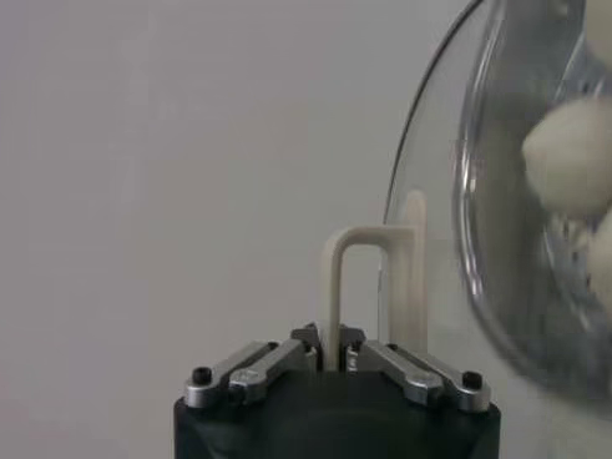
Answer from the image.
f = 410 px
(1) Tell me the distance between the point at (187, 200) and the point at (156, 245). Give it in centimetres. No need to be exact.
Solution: The segment joining the point at (187, 200) and the point at (156, 245) has a length of 6 centimetres.
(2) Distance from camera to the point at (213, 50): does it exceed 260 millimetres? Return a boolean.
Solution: true
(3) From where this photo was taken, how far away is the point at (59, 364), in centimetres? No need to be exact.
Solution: The distance between the lens and the point at (59, 364) is 47 centimetres.
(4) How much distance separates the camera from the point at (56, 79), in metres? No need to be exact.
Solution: The camera sees the point at (56, 79) at a depth of 0.48 metres.
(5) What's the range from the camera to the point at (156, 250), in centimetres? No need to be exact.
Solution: The point at (156, 250) lies at roughly 48 centimetres from the camera.
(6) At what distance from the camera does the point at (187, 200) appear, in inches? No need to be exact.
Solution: From the viewpoint of this photo, the point at (187, 200) is 19 inches away.
